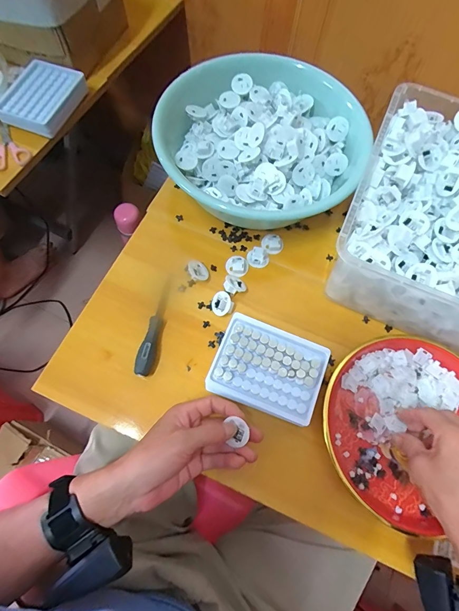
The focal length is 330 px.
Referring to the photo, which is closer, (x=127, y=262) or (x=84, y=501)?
(x=84, y=501)

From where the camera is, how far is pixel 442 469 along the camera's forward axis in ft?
1.033

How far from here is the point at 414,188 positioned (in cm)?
40.0

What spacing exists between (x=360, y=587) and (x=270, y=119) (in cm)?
63.5

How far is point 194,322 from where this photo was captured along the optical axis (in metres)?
0.444

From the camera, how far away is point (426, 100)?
420mm

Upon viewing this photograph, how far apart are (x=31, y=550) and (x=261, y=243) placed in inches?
16.93

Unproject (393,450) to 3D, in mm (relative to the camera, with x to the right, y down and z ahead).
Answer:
(198, 176, 398)

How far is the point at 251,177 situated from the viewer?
0.464 metres

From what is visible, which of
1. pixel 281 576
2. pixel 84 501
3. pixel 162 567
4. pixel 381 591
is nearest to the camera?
pixel 84 501

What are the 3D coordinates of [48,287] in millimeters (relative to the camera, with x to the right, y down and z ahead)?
(-487, -49, 885)

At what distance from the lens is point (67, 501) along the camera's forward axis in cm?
30.6

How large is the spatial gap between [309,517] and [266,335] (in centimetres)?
20.9

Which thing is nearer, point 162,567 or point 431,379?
point 162,567

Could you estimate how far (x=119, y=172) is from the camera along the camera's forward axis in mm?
925

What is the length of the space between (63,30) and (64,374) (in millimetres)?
481

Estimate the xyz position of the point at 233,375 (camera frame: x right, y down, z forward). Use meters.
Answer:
(0.005, 0.084, 0.393)

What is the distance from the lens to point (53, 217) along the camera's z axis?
87.9 cm

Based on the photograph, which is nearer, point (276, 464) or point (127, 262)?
point (276, 464)

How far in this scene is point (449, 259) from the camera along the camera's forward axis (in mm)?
384

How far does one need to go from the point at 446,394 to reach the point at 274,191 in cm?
34.4

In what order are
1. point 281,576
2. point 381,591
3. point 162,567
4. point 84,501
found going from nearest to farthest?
point 84,501 → point 162,567 → point 281,576 → point 381,591

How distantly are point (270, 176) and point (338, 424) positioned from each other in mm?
333
